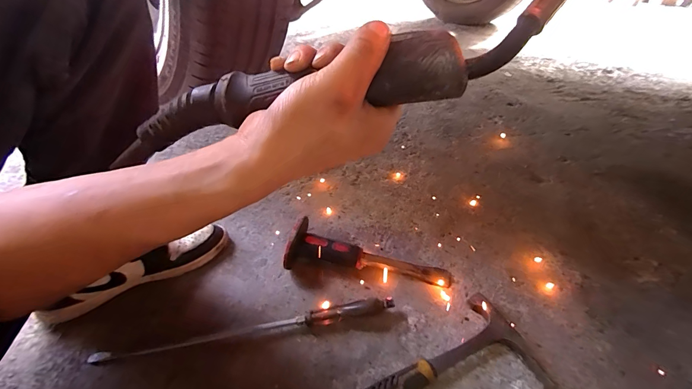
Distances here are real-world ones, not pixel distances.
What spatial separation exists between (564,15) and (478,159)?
6.316ft

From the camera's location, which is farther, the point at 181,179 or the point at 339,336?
the point at 339,336

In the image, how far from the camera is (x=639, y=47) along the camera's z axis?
2037 millimetres

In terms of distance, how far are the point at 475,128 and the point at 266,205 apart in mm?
552

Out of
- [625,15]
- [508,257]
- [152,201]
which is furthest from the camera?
[625,15]

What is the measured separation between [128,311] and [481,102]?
943 millimetres

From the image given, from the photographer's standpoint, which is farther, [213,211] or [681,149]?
[681,149]

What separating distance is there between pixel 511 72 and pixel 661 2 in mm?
1618

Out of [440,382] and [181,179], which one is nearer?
[181,179]

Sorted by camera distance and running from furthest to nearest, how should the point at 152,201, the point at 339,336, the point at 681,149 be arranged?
the point at 681,149, the point at 339,336, the point at 152,201

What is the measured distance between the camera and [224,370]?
1.357 ft

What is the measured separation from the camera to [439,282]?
0.489 m

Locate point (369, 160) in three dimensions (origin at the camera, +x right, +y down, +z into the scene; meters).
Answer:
(0.052, -0.076, 0.752)

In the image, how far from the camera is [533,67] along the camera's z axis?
1.173m

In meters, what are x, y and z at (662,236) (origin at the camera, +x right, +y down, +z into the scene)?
(0.527, 0.071, 0.561)

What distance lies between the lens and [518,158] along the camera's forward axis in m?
0.741

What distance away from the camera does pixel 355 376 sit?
40.5cm

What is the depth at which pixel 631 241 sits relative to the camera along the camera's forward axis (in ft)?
1.822

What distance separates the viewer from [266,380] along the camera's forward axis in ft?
1.324

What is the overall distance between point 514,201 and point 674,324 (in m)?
0.272

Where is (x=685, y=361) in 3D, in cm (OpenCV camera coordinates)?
(41.3, 20.4, 41.0)

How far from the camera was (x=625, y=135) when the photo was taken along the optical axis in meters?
0.806

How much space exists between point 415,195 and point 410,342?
29.4cm
